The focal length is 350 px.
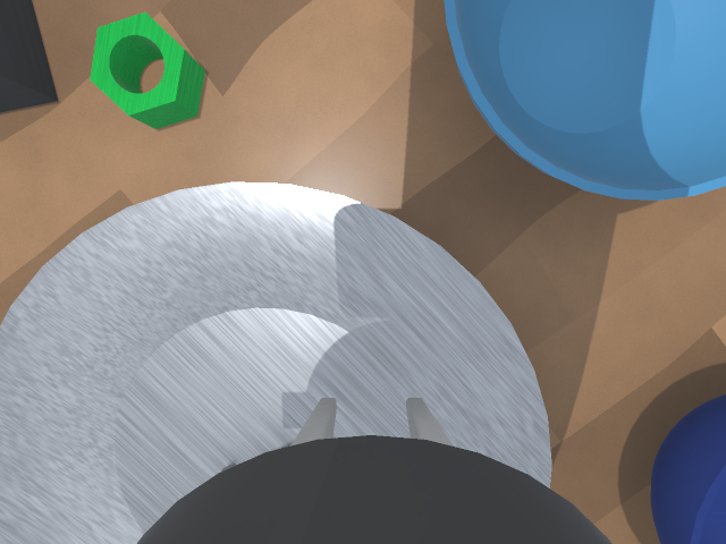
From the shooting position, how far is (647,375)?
15.5 cm

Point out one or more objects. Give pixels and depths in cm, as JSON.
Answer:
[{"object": "bowl", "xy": [601, 88], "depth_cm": 13.8}, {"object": "plate", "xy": [239, 354], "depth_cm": 15.1}, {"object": "nut", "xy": [128, 62], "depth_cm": 13.5}]

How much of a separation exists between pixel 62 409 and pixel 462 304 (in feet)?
0.572

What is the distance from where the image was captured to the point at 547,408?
0.157m

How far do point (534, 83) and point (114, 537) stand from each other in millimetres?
269

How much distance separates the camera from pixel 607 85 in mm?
138

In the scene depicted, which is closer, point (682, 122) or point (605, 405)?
point (682, 122)

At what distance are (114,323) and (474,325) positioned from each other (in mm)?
149

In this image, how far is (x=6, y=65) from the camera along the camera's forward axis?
124 mm

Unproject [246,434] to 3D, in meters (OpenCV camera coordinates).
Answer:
(-0.052, 0.073, 0.155)

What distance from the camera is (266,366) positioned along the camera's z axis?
0.497ft

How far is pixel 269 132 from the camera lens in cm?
14.5

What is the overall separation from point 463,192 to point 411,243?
3.6 centimetres

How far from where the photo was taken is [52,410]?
5.78 inches

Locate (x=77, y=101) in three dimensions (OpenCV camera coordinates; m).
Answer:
(-0.119, -0.071, 0.144)

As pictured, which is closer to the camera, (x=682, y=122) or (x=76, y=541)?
(x=682, y=122)

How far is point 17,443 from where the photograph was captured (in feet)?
0.479
